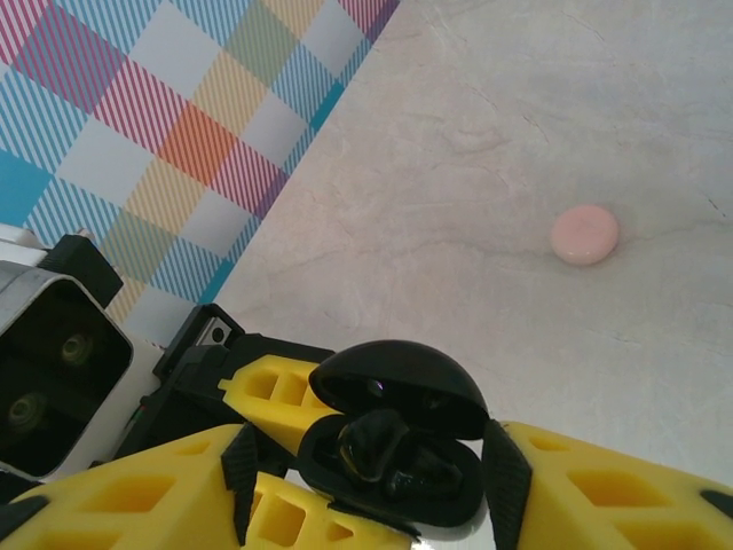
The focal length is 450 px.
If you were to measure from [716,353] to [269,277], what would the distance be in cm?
48.8

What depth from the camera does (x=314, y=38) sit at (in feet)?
2.275

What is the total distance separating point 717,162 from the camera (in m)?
0.326

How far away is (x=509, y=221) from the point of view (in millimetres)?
416

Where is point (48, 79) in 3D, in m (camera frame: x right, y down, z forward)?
(-0.365, -0.230, 0.521)

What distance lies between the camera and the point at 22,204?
54.9 centimetres

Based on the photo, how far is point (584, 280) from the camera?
1.157ft

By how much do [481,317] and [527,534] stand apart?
336 mm

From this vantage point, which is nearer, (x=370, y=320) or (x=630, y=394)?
(x=630, y=394)

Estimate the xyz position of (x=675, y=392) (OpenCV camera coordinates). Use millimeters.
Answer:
(203, 75, 289)

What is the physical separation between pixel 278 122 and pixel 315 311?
1.127 feet

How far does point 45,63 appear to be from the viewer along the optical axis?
51.4cm

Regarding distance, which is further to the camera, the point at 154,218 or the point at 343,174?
the point at 154,218

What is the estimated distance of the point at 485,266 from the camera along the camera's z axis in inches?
16.29

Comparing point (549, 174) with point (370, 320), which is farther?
point (370, 320)

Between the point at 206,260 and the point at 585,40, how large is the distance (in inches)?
23.10

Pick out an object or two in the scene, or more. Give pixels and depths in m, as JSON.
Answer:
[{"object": "plaid wall", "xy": [173, 127], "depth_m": 0.621}, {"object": "bench", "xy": [458, 138], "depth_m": 0.497}]

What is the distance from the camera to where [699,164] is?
0.332 m
